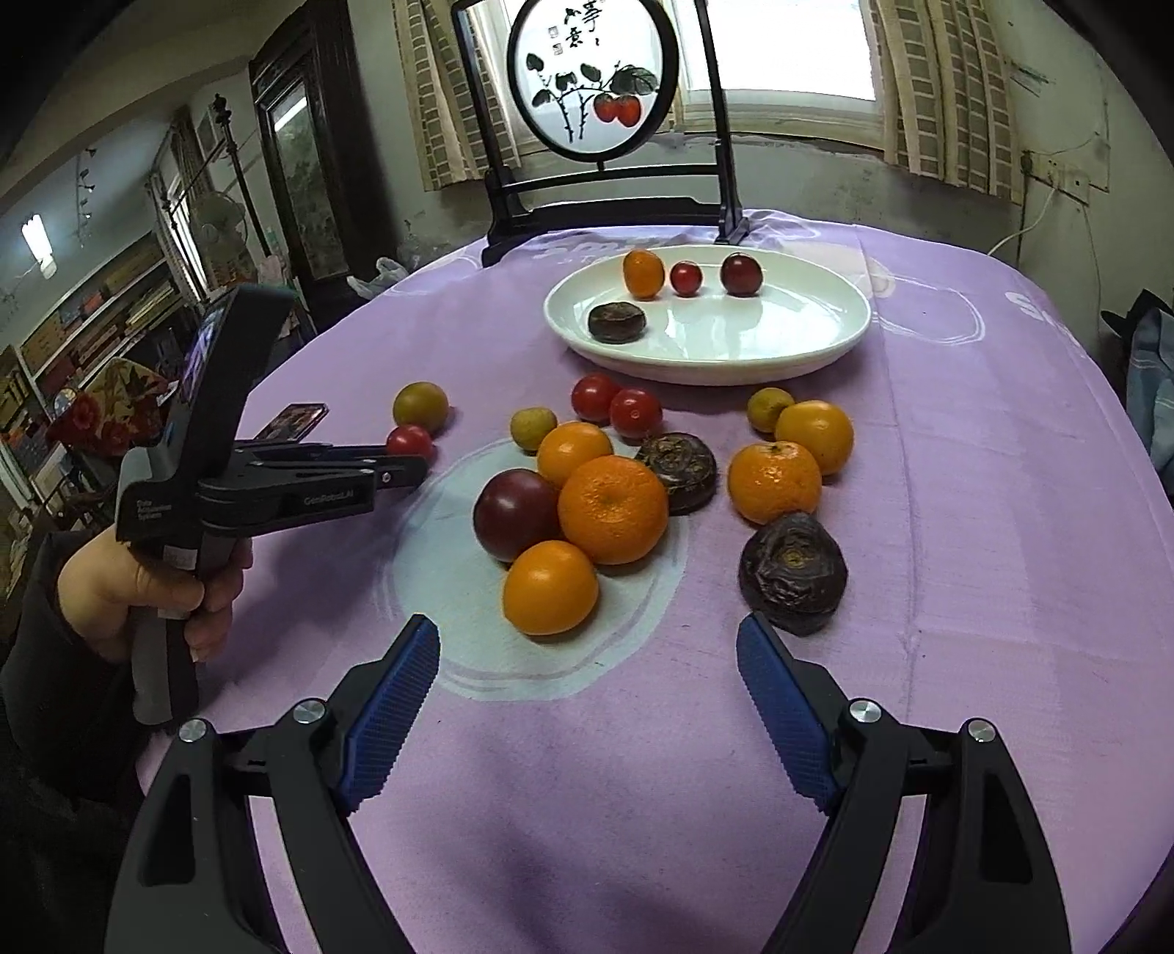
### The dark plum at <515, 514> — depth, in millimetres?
The depth is 185 millimetres.

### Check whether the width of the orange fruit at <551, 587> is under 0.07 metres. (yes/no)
yes

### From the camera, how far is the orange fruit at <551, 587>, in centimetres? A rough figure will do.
Around 16 centimetres.

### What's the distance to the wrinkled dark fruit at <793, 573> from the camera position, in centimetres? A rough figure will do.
Roughly 15 centimetres from the viewpoint.

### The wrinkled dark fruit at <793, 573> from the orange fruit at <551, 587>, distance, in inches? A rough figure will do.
That's roughly 4 inches.

